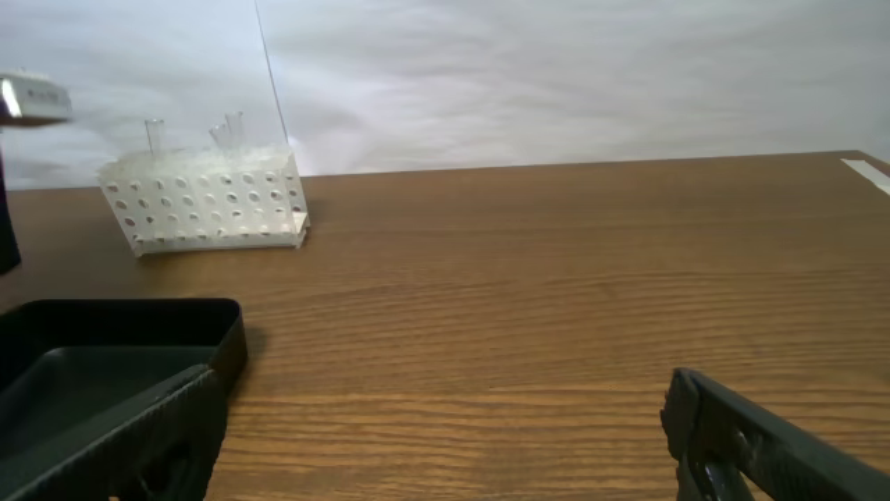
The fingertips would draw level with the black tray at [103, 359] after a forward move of 0.190 metres.
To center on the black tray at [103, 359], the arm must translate left.
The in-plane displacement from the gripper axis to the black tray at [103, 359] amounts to 0.265 metres to the left and 0.162 metres down.
